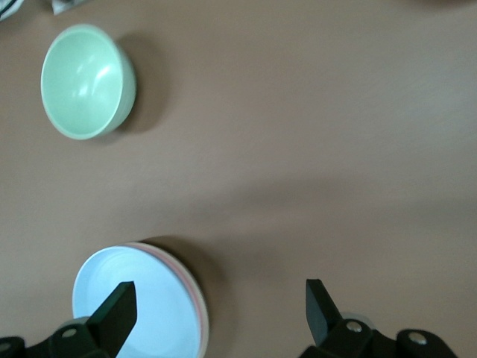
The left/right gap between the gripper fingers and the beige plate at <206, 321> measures 2.9 cm left.
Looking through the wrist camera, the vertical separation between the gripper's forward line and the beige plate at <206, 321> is 13.7 cm down.
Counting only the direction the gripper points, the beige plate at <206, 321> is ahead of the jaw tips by 17.7 cm.
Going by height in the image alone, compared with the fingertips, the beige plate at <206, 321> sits lower.
